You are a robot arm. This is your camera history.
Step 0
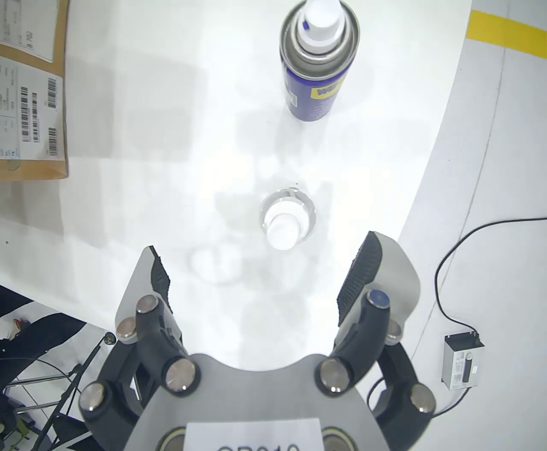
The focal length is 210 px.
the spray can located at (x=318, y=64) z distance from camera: 104 mm.
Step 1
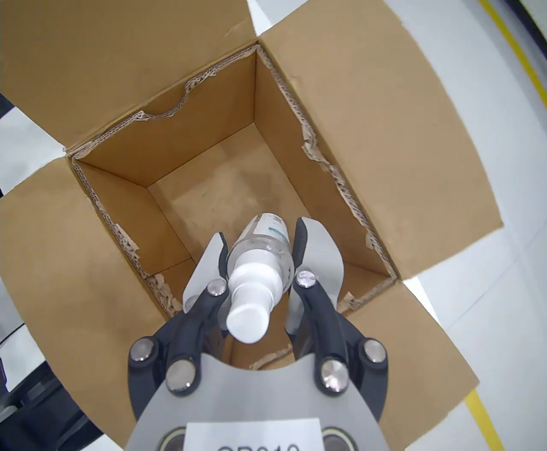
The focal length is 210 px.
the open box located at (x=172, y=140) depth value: 270 mm.
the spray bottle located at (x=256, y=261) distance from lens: 90 mm.
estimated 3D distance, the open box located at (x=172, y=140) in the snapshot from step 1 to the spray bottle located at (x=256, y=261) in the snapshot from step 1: 251 mm.
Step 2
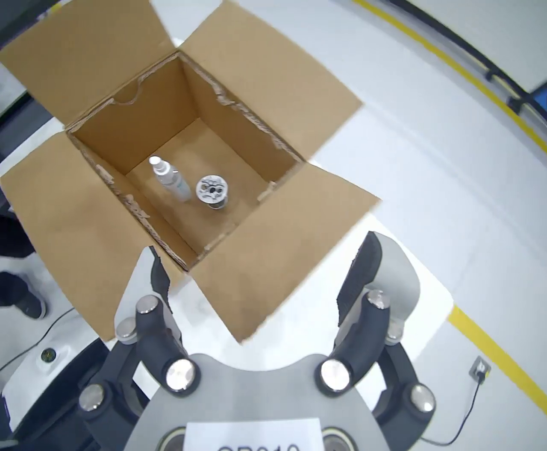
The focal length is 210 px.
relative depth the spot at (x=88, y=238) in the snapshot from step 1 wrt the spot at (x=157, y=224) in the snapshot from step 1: -103 mm.
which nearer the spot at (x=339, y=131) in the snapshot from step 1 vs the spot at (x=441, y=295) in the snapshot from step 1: The spot at (x=339, y=131) in the snapshot from step 1.
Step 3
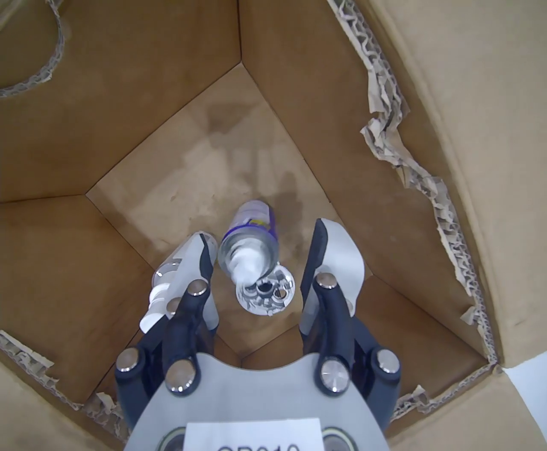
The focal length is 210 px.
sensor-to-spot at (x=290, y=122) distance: 189 mm.
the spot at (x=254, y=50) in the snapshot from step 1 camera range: 209 mm.
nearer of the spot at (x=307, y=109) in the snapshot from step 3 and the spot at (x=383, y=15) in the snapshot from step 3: The spot at (x=383, y=15) in the snapshot from step 3.
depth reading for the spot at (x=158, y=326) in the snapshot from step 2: 71 mm.
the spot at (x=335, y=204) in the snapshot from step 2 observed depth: 264 mm.
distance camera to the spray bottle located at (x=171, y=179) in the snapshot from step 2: 348 mm.
